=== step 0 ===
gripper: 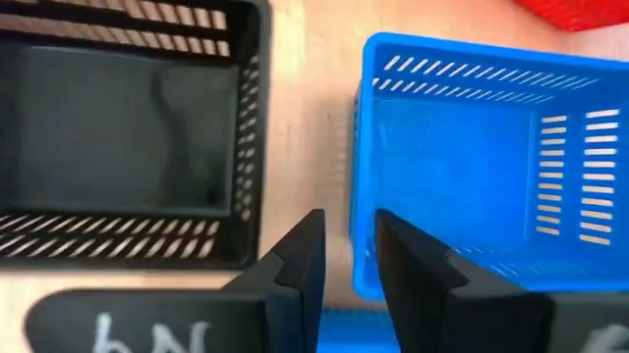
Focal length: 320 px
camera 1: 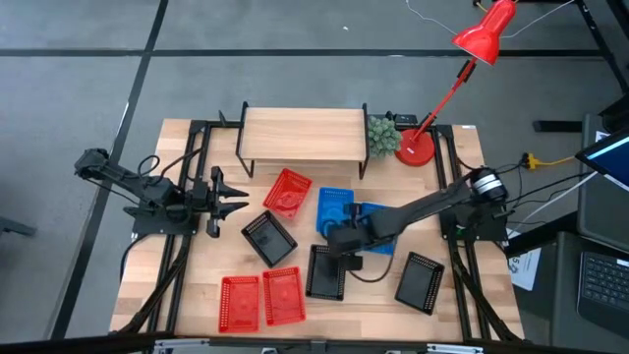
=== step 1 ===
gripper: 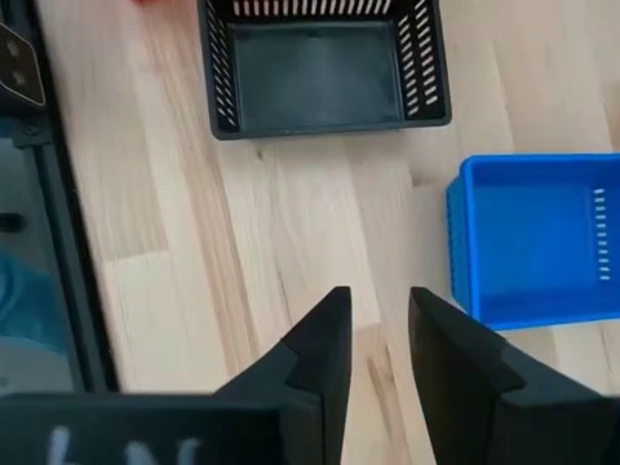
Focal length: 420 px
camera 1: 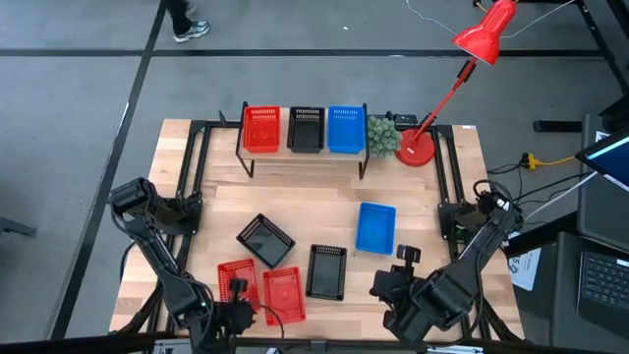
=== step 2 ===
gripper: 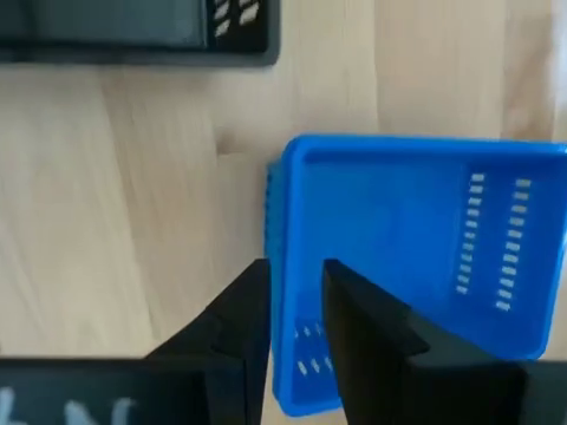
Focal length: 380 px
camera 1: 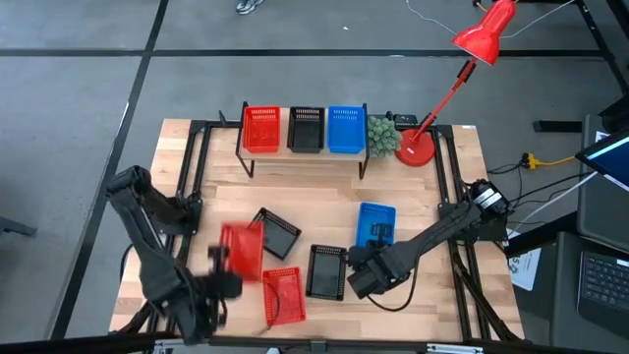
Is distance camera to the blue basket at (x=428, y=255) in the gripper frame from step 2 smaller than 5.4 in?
No
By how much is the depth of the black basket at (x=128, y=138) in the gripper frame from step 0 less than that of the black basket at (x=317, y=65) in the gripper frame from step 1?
6.2 in
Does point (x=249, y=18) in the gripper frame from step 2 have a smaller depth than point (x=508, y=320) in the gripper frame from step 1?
Yes
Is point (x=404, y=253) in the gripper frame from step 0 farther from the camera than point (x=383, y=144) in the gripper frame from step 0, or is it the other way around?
Point (x=383, y=144) in the gripper frame from step 0
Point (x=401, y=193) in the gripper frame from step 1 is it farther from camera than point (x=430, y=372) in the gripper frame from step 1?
Yes
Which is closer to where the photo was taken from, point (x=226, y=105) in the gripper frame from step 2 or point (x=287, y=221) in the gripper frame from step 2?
Point (x=287, y=221) in the gripper frame from step 2
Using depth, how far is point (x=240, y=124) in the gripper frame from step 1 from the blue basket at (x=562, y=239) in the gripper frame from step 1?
Approximately 10.9 in
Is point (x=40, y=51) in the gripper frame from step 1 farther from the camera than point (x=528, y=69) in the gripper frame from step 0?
Yes
